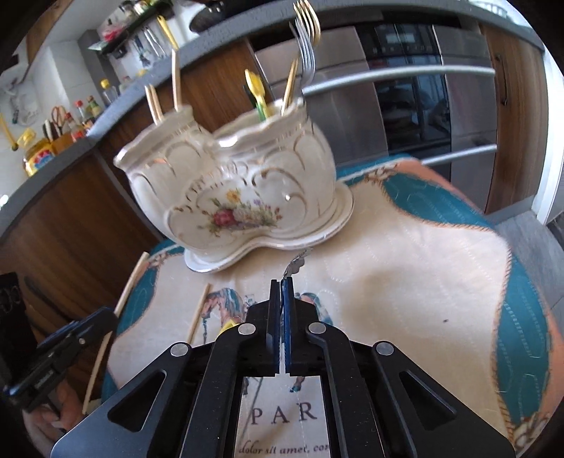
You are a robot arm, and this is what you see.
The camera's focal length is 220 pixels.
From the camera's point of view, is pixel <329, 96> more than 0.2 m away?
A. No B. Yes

B.

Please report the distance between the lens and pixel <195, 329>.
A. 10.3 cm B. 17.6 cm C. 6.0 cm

B.

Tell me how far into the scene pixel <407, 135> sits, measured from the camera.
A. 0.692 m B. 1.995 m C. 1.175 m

C.

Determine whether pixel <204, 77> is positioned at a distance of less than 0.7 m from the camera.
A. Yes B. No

A.

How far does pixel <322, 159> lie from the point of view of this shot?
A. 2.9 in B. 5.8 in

B.

